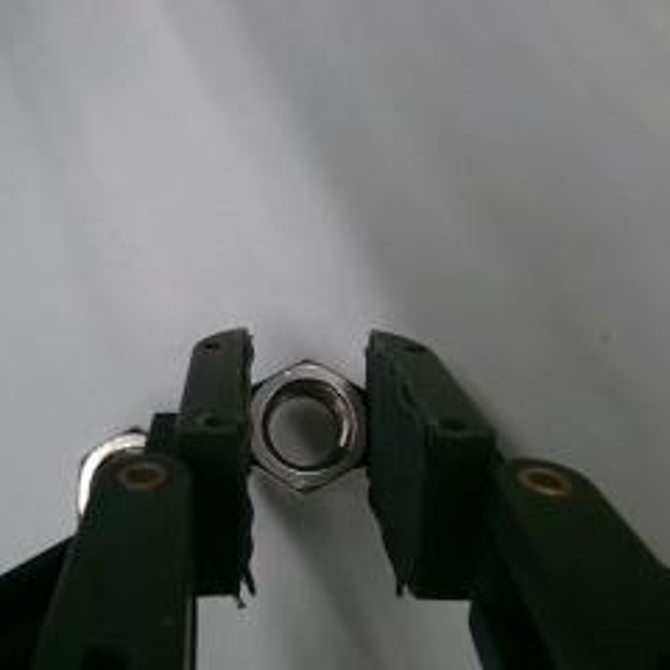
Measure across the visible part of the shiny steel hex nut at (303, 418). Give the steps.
Real span ≈ 1.9 cm
Opposite edges: (280, 372), (334, 480)
Apparent span = sqrt((334 - 280)^2 + (480 - 372)^2) = 121 px
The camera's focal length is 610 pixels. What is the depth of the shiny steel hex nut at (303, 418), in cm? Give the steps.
Depth = focal length * real span / apparent span = 610 * 1.9 / 121 = 9.6 cm
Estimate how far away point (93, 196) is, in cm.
14.4
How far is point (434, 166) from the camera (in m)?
0.139
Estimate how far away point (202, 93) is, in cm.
15.0
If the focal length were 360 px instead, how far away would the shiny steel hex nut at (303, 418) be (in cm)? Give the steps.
Depth = focal length * real span / apparent span = 360 * 1.9 / 121 = 5.7 cm
